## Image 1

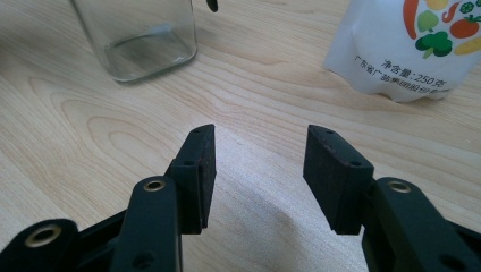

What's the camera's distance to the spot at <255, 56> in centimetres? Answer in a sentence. Along the camera's viewing axis, the spot at <255, 56> is 20.6cm out.
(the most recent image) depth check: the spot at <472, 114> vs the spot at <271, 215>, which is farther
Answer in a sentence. Comparing how far the spot at <472, 114> and the spot at <271, 215> are from the camera, the farther is the spot at <472, 114>.
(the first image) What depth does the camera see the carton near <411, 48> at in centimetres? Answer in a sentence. Measured from the camera, the carton near <411, 48> is 13.9cm away.
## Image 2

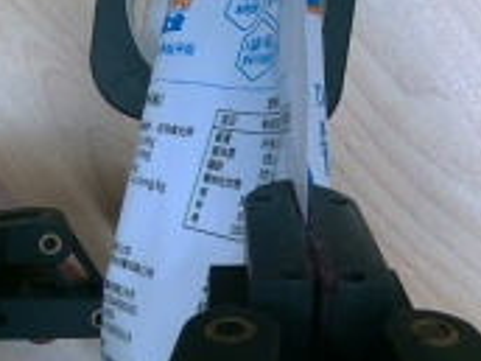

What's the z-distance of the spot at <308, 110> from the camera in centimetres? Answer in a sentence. The distance from the camera to the spot at <308, 110> is 11.1cm.
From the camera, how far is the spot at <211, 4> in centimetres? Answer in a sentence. From where the picture was taken, the spot at <211, 4> is about 15.1cm away.
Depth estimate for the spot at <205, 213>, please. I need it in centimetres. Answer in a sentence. The camera's distance to the spot at <205, 213> comes out to 14.0cm.
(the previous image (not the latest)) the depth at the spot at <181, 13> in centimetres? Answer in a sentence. By my estimate, the spot at <181, 13> is 17.9cm from the camera.
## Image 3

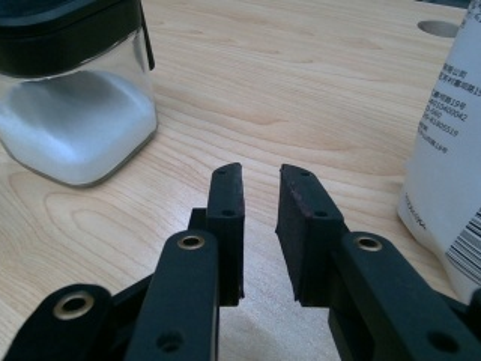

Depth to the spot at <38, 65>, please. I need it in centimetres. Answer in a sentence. From the viewpoint of this photo, the spot at <38, 65> is 12.6cm away.
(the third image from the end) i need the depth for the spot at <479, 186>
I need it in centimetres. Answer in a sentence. Seen from the camera, the spot at <479, 186> lies at a depth of 13.2cm.
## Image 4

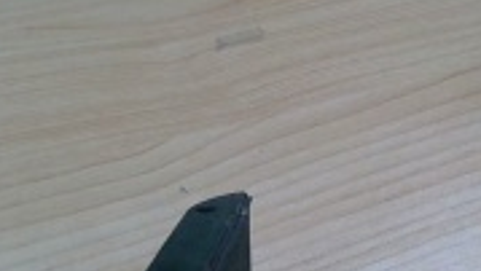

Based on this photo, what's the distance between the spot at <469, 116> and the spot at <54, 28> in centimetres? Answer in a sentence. The distance separating the spot at <469, 116> and the spot at <54, 28> is roughly 17.6cm.
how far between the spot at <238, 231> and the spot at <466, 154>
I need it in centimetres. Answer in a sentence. The Euclidean distance from the spot at <238, 231> to the spot at <466, 154> measures 13.0cm.
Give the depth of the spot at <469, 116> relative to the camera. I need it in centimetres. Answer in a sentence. In this image, the depth of the spot at <469, 116> is roughly 21.0cm.
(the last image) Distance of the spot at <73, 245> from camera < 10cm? No
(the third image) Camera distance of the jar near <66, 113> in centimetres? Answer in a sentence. The picture puts the jar near <66, 113> at a depth of 14.8cm.
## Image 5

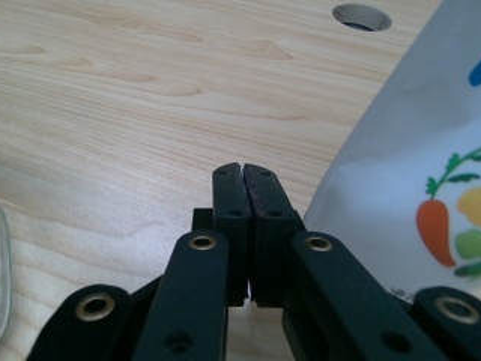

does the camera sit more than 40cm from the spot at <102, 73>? No
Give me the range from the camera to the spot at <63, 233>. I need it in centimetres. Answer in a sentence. The range from the camera to the spot at <63, 233> is 13.5cm.
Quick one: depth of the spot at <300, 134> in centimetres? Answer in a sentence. In this image, the depth of the spot at <300, 134> is roughly 18.7cm.
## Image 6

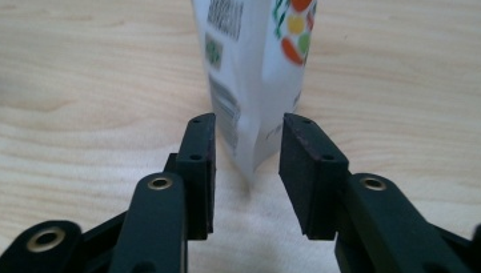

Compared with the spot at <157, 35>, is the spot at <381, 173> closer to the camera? Yes
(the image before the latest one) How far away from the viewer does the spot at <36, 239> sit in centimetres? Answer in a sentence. The range from the camera to the spot at <36, 239> is 13.2cm.
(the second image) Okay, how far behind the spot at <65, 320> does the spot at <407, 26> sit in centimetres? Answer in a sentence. Compared with the spot at <65, 320>, the spot at <407, 26> is farther from the lens by 11.5cm.
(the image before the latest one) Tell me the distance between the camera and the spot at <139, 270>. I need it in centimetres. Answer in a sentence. The spot at <139, 270> is at a depth of 12.9cm.
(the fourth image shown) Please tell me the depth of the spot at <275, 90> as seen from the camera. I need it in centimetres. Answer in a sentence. The camera's distance to the spot at <275, 90> comes out to 22.7cm.
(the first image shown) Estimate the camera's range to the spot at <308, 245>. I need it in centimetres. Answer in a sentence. Measured from the camera, the spot at <308, 245> is 11.3cm away.
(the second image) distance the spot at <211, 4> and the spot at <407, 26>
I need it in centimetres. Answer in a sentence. A straight line from the spot at <211, 4> to the spot at <407, 26> would be 13.4cm long.
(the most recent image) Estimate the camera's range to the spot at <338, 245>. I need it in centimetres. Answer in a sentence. By my estimate, the spot at <338, 245> is 7.5cm from the camera.
